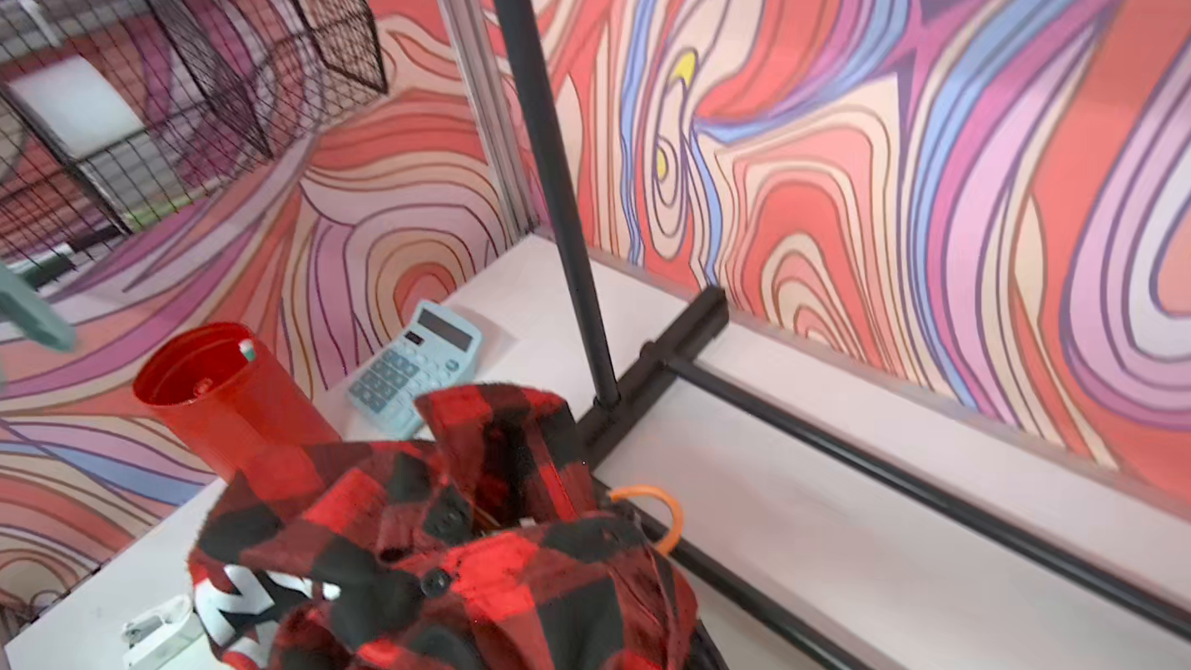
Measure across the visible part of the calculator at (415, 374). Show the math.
Actual size ≈ 14.6 cm
Edge pixels: (374, 422), (462, 320)
Size in the image = √((462 − 374)² + (422 − 320)²) = 135 px
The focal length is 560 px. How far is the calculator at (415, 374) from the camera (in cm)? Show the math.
Depth = focal length × actual size / size in the image = 560 × 14.6 / 135 = 60.6 cm
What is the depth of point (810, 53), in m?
0.475
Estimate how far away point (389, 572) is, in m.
0.277
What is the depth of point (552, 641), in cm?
25.3
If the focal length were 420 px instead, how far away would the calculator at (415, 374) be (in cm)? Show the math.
Depth = focal length × actual size / size in the image = 420 × 14.6 / 135 = 45.4 cm
